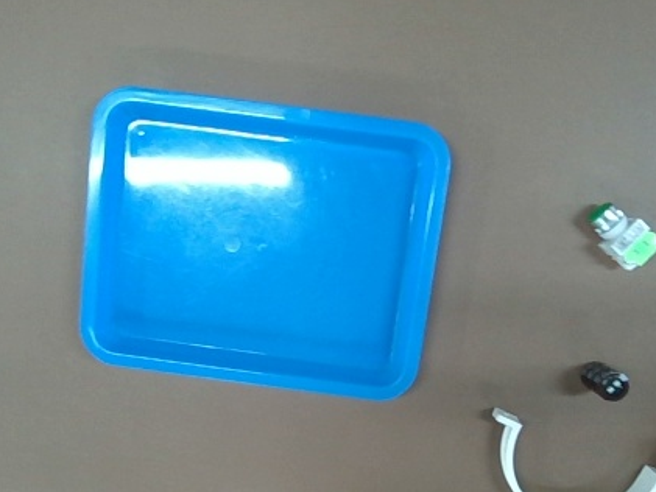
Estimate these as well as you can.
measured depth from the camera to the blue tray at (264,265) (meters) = 0.599
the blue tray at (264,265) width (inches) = 13.1
